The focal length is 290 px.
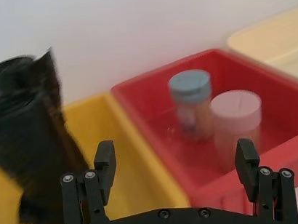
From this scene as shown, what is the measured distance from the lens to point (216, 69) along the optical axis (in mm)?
472

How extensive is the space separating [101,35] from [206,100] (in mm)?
178

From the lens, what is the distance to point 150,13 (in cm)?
43.8

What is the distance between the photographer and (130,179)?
363 millimetres

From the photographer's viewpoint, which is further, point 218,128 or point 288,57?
point 288,57

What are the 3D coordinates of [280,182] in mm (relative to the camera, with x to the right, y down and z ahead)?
(68, 37, 142)

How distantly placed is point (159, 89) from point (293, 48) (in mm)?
281

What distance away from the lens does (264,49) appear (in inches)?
19.54

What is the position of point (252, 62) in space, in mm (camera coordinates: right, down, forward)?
(153, -73, 412)

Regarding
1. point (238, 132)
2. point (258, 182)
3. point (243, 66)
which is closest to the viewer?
point (258, 182)

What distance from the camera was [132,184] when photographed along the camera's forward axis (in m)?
0.35

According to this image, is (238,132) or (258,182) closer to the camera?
(258,182)

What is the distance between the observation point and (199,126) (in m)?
0.38

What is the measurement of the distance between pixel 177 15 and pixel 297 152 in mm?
293

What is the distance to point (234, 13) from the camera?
498 mm

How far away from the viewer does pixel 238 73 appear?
42.5 cm

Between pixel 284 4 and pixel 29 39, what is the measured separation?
0.46m

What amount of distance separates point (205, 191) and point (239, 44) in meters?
0.33

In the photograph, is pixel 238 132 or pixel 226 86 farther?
pixel 226 86

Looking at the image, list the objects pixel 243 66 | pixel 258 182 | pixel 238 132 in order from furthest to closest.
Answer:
1. pixel 243 66
2. pixel 238 132
3. pixel 258 182

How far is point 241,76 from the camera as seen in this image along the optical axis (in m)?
0.42

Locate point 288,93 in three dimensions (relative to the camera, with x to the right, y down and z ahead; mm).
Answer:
(174, -23, 343)

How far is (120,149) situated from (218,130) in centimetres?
14.8
